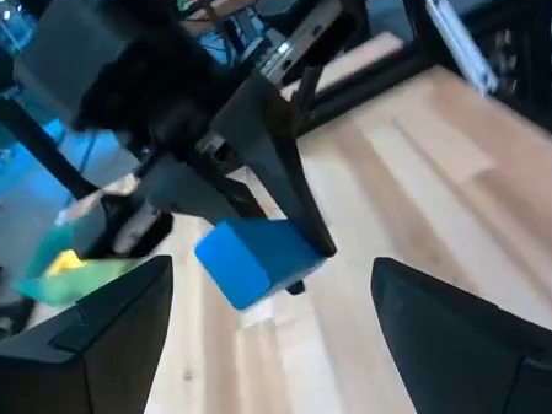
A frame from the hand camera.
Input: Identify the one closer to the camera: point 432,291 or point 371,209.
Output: point 432,291
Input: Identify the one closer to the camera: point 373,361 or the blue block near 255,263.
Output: blue block near 255,263
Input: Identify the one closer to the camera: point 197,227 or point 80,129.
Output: point 80,129
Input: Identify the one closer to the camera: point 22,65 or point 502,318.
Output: point 502,318
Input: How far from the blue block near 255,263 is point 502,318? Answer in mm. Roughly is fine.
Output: 61
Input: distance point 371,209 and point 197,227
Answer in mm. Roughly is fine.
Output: 256
